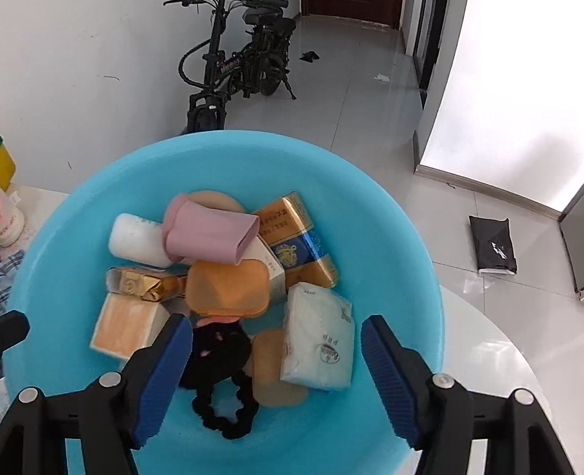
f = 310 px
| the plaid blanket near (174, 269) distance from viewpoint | Not found |
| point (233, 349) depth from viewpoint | 21 cm |
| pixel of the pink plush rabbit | Pink plush rabbit not found |
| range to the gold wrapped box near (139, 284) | 21 cm |
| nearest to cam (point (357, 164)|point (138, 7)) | Point (138, 7) |
